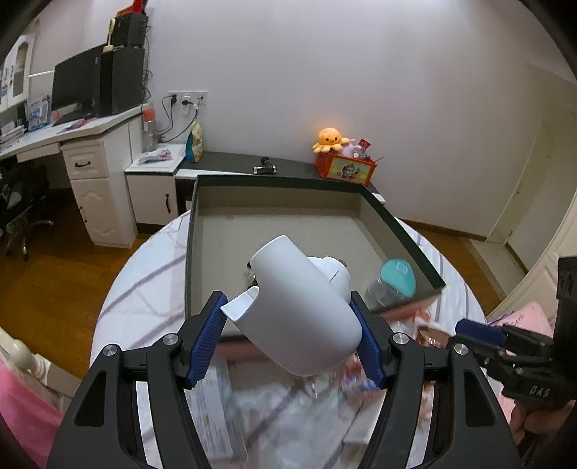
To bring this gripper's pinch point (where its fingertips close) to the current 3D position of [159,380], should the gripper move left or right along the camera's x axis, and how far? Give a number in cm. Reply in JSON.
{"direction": "left", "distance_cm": 3.7}

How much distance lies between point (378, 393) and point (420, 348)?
0.119 metres

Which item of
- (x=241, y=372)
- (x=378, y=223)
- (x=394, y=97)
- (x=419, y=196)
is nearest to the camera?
(x=241, y=372)

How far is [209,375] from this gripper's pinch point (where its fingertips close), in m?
0.085

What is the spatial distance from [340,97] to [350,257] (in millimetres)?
1236

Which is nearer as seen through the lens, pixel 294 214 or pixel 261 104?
pixel 294 214

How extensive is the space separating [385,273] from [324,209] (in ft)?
0.560

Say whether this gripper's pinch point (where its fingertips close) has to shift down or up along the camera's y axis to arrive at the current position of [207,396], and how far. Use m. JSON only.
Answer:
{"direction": "down", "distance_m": 0.077}

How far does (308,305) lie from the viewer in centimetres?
7.5

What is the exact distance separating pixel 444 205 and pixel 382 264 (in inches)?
80.49

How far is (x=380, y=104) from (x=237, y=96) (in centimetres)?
90.4

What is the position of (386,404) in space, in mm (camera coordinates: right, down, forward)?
(30, 48, 45)

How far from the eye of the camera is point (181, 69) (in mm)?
917

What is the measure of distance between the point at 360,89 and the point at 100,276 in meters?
1.865

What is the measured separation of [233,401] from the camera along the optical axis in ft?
0.472

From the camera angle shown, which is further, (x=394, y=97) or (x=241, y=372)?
(x=394, y=97)

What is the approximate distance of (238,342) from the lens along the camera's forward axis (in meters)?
0.144

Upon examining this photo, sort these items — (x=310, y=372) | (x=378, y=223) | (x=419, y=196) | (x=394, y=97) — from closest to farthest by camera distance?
(x=310, y=372) < (x=378, y=223) < (x=394, y=97) < (x=419, y=196)

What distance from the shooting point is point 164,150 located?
3.550 ft

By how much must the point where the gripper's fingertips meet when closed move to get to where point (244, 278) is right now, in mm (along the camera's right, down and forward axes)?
(-43, 11, 112)

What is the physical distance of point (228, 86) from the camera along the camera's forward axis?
1.038 metres

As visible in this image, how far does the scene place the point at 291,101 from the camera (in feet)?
3.745

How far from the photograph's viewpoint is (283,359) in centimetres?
8.7

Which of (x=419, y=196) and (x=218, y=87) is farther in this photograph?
(x=419, y=196)

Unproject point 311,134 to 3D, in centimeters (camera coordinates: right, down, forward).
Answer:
(18.0, -64.7, 128.8)

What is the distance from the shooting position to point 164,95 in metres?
1.001

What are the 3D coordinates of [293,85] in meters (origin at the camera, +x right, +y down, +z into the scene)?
(0.059, -0.880, 1.074)
